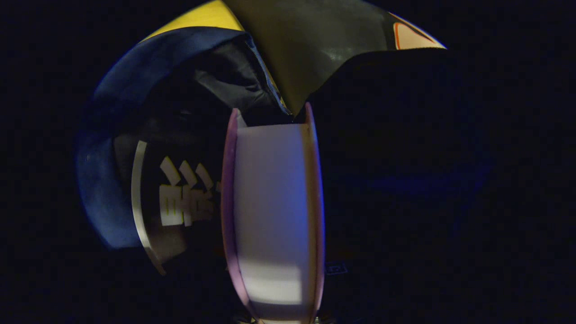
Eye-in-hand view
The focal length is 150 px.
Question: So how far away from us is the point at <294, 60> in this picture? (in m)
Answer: about 0.252 m

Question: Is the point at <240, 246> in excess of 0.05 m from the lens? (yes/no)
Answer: yes

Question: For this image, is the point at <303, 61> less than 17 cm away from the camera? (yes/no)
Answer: no

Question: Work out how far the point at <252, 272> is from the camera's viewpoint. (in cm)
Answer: about 6.0 cm

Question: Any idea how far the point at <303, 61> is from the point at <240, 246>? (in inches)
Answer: about 15.0 in

